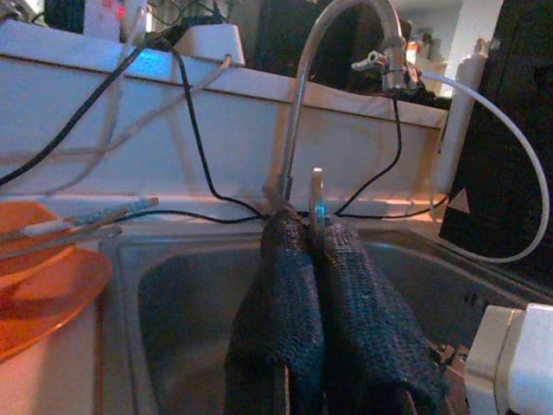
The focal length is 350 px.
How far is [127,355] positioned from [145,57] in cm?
34.4

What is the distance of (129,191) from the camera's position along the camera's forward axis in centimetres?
48.2

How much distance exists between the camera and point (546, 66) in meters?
0.476

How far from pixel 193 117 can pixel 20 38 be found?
193 mm

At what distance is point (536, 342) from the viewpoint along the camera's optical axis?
131mm

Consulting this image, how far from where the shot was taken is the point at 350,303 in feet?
0.208

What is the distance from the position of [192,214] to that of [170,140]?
0.112 m

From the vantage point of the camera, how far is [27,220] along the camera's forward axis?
31.8 centimetres

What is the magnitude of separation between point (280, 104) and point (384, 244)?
286 mm

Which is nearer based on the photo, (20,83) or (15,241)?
(15,241)

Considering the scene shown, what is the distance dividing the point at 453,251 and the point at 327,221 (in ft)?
1.903

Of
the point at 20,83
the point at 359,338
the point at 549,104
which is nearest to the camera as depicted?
the point at 359,338

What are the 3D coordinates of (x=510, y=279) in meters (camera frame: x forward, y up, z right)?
(0.502, -0.098, 0.339)

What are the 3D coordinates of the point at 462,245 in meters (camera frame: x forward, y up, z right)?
(0.593, -0.058, 0.317)

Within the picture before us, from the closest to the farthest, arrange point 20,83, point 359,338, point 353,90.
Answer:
1. point 359,338
2. point 20,83
3. point 353,90

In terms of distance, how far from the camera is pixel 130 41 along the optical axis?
15.72 inches

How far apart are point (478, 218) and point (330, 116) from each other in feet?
0.974

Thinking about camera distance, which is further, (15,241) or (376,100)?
(376,100)

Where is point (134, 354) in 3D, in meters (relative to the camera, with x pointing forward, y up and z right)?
(0.253, -0.104, -0.106)

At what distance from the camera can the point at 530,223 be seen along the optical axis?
0.501 m

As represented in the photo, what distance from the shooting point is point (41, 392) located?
0.213 m

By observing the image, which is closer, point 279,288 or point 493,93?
point 279,288

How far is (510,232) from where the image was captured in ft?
1.723
